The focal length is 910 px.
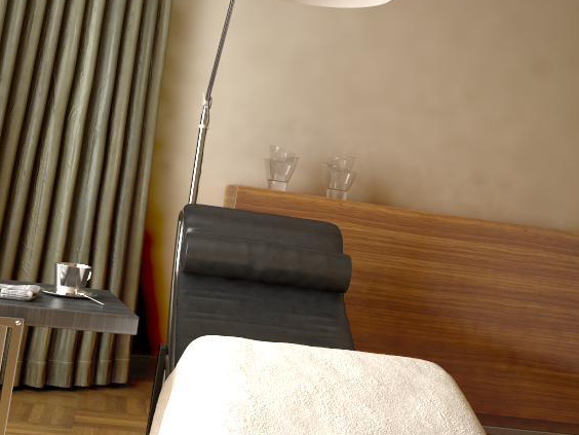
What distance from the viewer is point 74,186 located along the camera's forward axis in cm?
357

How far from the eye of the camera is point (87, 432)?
311 centimetres

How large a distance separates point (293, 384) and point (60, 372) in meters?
1.94

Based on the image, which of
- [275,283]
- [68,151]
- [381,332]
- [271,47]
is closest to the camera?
[275,283]

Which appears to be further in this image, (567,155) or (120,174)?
(567,155)

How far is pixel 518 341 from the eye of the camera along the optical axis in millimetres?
3983

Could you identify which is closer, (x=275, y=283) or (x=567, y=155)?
(x=275, y=283)

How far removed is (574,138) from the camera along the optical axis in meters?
4.48

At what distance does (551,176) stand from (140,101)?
6.74 feet

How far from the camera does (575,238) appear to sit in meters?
4.02

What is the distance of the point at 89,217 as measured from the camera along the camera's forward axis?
11.9ft

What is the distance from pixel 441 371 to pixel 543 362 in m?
2.04

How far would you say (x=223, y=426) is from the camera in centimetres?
175

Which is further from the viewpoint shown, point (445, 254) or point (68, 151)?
point (445, 254)

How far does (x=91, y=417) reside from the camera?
3.32 m

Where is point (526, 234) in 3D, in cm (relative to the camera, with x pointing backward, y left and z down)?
(-398, -103, 7)

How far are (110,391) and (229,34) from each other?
5.42ft

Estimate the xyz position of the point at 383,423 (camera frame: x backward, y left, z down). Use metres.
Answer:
(-1.86, -0.19, 0.41)

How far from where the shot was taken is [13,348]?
208 centimetres

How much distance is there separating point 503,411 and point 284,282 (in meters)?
1.46

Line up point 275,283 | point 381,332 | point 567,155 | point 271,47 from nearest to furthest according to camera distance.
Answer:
point 275,283 < point 381,332 < point 271,47 < point 567,155

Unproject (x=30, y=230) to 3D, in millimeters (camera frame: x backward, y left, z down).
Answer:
(-3506, 996, 49)

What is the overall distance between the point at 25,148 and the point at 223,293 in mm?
1030
